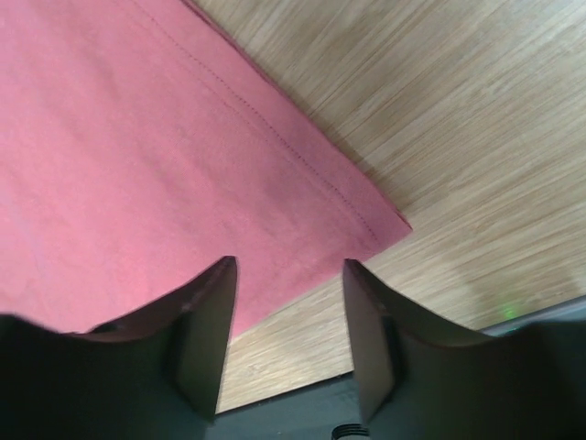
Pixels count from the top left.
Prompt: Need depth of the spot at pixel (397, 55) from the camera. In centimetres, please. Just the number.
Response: 11.8

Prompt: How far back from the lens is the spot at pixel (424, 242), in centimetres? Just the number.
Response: 15.7

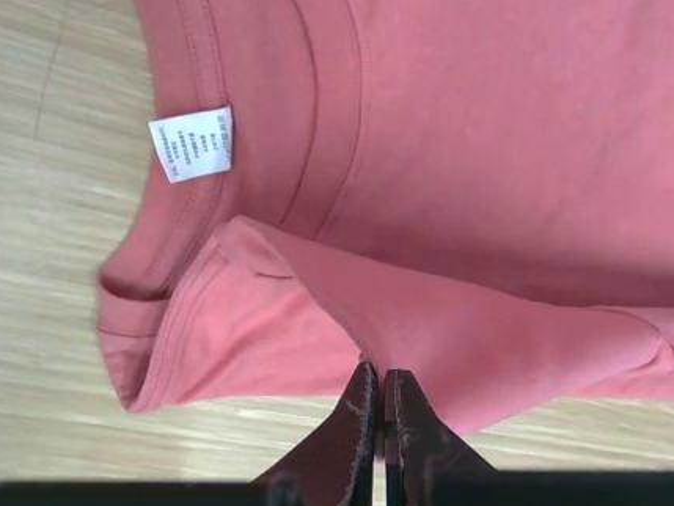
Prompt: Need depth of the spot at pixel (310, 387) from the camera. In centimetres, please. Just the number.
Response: 31.4

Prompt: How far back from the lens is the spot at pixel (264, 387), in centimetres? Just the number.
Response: 31.1

